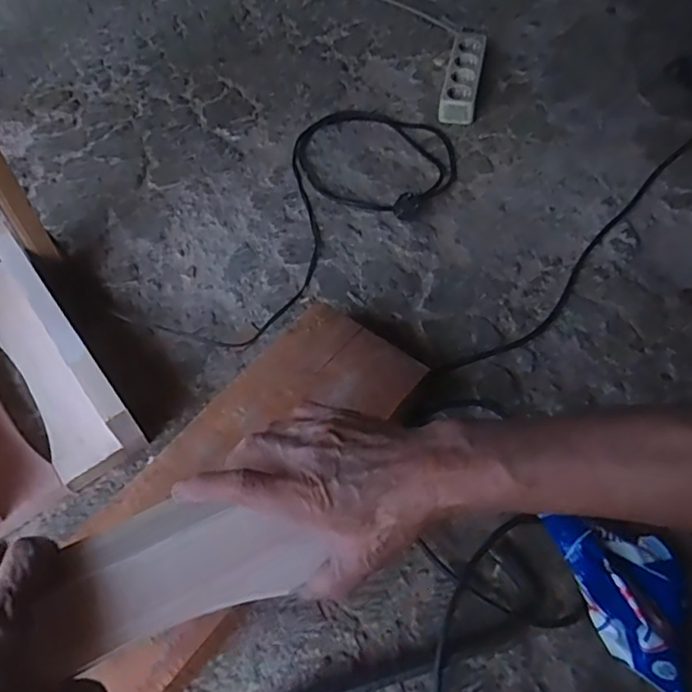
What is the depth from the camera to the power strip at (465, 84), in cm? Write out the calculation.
Opposite edges: (469, 31), (453, 124)
Physical size across the view ≈ 15.8 cm
Size in the image = √((469 - 453)² + (124 - 31)²) = 94 px
Focal length ≈ 580 px
Depth = focal length · physical size / size in the image = 580 · 15.8 / 94 = 97.5 cm
